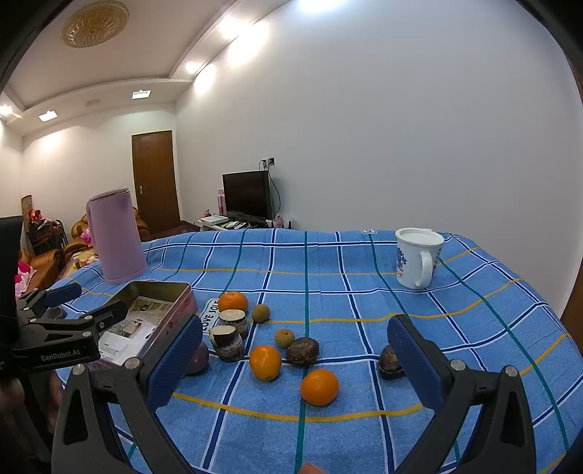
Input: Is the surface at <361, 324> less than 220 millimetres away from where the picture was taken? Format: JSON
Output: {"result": false}
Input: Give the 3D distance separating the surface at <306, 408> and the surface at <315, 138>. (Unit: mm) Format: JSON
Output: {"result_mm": 1710}
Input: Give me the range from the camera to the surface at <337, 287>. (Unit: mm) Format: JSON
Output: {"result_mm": 405}
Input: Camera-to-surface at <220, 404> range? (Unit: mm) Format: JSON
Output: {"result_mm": 182}
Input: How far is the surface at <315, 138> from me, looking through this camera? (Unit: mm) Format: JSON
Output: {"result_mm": 1552}
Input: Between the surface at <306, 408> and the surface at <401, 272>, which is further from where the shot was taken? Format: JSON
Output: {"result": "surface at <401, 272>"}
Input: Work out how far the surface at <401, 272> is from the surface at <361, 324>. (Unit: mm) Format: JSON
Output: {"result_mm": 156}
